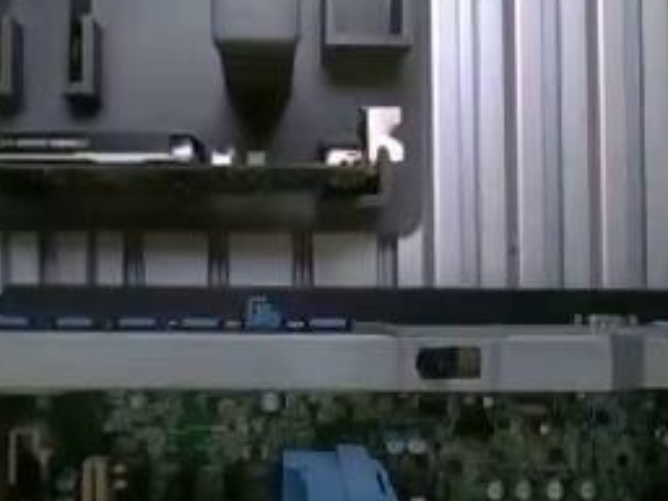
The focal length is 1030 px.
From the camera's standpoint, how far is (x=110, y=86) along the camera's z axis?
0.463 metres

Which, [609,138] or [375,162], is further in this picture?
[609,138]

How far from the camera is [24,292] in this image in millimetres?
458

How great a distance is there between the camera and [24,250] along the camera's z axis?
464mm

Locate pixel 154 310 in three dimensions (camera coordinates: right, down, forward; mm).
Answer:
(-81, 27, 457)

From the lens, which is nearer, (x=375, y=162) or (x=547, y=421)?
(x=375, y=162)

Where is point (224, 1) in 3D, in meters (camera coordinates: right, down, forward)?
(-0.036, -0.082, 0.337)

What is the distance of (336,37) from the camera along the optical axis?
1.452 ft

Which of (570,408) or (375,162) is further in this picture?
(570,408)

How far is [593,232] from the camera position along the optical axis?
1.588ft

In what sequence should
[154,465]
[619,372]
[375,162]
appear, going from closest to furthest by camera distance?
[619,372]
[375,162]
[154,465]

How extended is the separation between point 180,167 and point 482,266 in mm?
158

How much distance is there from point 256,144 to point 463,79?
0.336 feet

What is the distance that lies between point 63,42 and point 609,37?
0.831 feet

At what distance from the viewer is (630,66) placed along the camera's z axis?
0.490m

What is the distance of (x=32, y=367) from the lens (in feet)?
0.986

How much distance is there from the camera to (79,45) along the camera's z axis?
44.9cm

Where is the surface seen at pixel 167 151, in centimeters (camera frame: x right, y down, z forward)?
(-6.5, -3.8, 39.6)

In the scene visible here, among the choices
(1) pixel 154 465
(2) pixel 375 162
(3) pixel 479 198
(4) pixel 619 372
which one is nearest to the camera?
(4) pixel 619 372

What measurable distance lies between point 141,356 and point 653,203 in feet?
0.924

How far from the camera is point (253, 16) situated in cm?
33.7

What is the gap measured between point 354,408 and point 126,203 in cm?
13.9

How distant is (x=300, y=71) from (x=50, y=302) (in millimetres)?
154
